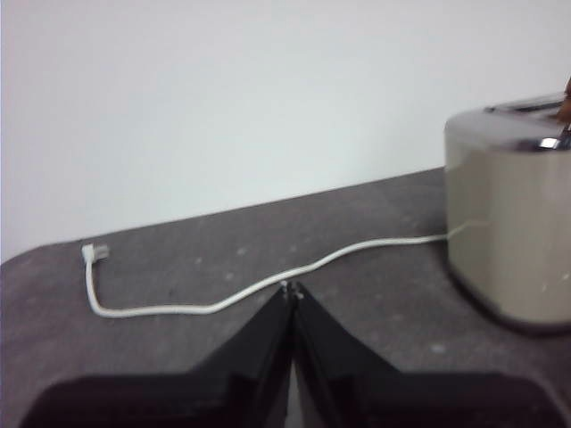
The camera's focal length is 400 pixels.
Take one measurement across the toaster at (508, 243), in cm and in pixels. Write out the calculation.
Real size ~ 20.6 cm
Edges: (508, 103), (508, 321)
Apparent size = 321 - 103 = 218 px
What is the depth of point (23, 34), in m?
0.633
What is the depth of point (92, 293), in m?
0.547
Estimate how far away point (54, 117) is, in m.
0.686
